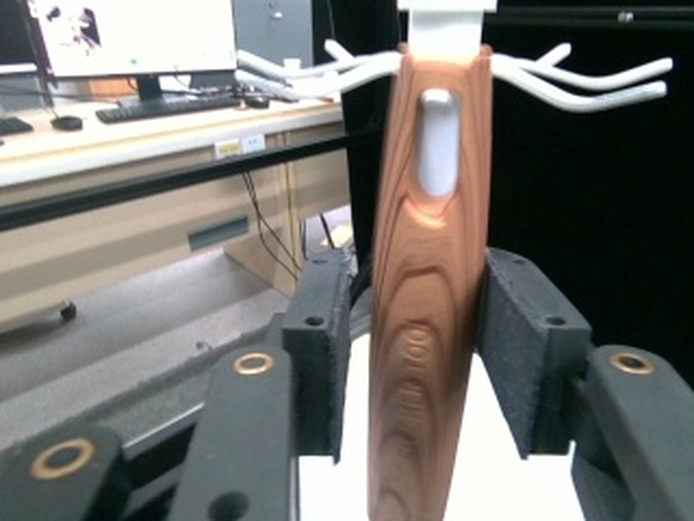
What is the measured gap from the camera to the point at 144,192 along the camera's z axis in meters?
1.069

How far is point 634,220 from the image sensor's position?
1086mm

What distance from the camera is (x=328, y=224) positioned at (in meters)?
2.236

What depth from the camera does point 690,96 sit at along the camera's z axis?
927 mm

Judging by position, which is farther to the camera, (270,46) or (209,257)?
(270,46)

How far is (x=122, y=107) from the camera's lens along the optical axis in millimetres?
1598

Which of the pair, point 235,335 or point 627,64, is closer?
point 627,64

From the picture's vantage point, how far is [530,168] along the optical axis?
123.4 cm

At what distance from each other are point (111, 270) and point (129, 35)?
76.4cm

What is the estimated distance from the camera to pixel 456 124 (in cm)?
9.1

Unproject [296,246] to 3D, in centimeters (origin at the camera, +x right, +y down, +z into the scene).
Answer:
(-19.8, -5.5, 186.2)

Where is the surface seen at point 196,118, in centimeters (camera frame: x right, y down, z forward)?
(-48.7, -46.0, 154.5)

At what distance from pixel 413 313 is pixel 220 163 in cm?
113.0

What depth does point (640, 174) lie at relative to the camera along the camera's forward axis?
1041 mm

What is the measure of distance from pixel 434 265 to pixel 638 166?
1.160 m

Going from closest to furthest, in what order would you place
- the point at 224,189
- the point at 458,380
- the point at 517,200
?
1. the point at 458,380
2. the point at 517,200
3. the point at 224,189

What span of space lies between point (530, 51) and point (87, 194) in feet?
3.484

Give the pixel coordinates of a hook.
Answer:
(517,72)
